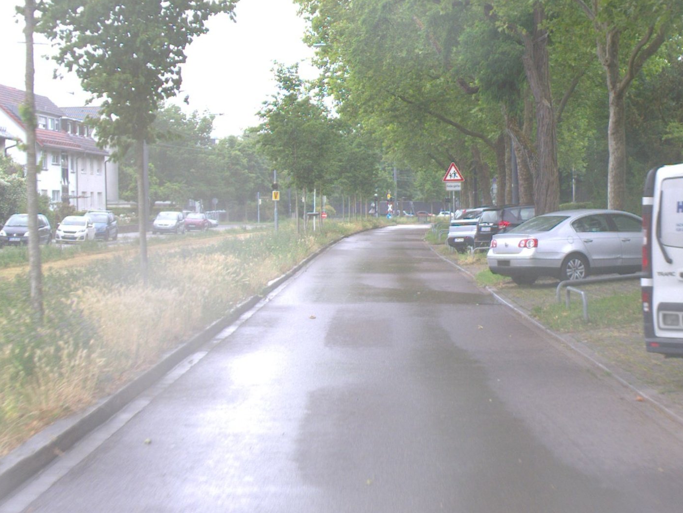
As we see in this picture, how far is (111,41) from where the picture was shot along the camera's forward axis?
20959mm

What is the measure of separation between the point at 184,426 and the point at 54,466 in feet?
7.10

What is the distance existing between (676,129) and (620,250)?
2238cm

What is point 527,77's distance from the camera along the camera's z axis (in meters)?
51.1

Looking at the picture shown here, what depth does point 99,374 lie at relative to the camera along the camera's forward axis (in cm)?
1229

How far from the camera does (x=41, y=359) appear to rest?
12234 millimetres

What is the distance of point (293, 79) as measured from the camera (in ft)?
211

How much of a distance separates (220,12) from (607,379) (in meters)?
8.88

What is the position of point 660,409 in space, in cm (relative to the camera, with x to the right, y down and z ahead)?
(256, 122, 1343)

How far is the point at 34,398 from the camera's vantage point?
38.1ft

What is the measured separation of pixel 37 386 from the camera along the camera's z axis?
12166 millimetres

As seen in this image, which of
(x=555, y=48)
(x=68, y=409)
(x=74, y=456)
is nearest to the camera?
(x=74, y=456)

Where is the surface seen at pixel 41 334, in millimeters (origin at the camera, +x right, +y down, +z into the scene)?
(-2288, 594, 12866)

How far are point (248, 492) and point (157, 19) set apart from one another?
1268 cm

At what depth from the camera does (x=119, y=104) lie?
21800mm

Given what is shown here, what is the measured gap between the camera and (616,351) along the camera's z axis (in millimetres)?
18261

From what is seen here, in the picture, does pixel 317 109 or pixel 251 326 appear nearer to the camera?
pixel 251 326

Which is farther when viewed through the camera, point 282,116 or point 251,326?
point 282,116

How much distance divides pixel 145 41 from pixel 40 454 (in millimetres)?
11812

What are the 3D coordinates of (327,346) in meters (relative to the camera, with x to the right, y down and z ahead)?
(-0.16, 1.00, 18.81)

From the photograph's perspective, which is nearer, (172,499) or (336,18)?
(172,499)

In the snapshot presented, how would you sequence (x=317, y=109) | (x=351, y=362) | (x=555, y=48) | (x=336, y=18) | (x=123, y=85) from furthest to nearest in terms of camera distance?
1. (x=317, y=109)
2. (x=336, y=18)
3. (x=555, y=48)
4. (x=123, y=85)
5. (x=351, y=362)

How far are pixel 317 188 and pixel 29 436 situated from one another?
6216 cm
